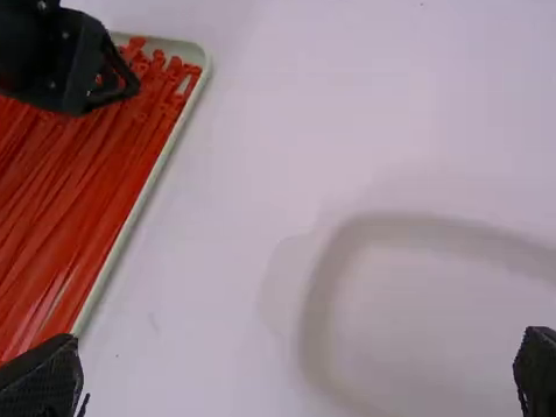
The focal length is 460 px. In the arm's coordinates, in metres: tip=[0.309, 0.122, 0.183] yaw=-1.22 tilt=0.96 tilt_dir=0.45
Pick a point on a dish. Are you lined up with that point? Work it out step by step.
Dish: pixel (449, 325)
Where the gripper would land if lowered straight down: (351, 409)
Offset right in the image ≈ 0.065 m
Offset up in the image ≈ 0.051 m
Image right, in the arm's axes = (cos(yaw), sin(yaw)) = (cos(-1.22), sin(-1.22)) = (0.344, -0.939)
Image up, in the arm's axes = (-sin(yaw), cos(yaw)) = (0.939, 0.344)
Move = offset right × image right + offset up × image up = 0.065 × (0.344, -0.939) + 0.051 × (0.939, 0.344) = (0.070, -0.043) m
New position = tip + move = (0.309, 0.122) + (0.070, -0.043) = (0.379, 0.079) m
Length of the move = √(0.070² + (-0.043)²) = 0.082 m
Lined up (within 0.02 m)? 0.082 ≥ 0.02, so no
